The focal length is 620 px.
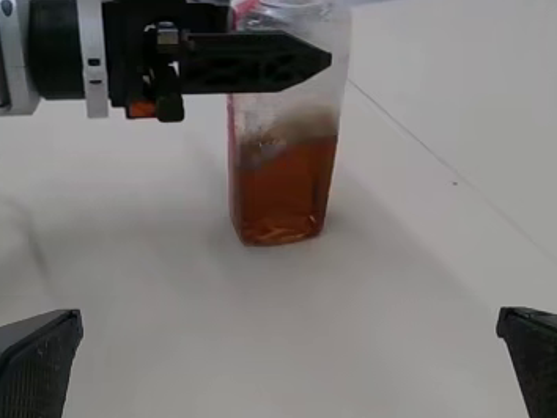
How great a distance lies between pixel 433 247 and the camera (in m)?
0.38

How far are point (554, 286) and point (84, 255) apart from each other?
0.27 m

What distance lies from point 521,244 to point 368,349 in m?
0.13

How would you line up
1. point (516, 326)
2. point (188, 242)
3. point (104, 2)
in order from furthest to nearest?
point (188, 242) → point (104, 2) → point (516, 326)

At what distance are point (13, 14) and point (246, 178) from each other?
0.469 ft

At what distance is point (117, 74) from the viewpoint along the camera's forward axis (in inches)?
11.95

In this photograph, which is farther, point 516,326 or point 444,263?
point 444,263

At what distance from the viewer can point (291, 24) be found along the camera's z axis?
0.32 meters

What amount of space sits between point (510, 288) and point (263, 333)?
14.0cm

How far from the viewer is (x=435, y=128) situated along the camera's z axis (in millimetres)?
503

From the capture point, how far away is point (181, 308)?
335 millimetres

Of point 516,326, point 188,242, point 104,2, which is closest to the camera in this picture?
point 516,326

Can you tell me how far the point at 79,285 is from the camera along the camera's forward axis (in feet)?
1.15

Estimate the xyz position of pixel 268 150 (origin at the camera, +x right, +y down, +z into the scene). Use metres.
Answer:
(-0.006, -0.031, 0.343)

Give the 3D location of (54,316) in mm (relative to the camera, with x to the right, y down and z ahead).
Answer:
(-35, 17, 94)

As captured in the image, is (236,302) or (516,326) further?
(236,302)

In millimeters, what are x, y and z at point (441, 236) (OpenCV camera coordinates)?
(99, 17, 389)

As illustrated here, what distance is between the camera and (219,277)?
14.04 inches

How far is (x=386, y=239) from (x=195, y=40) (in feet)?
0.56

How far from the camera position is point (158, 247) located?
1.241ft

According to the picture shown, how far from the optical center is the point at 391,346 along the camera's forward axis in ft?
1.03

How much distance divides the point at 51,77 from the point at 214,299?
0.14 metres
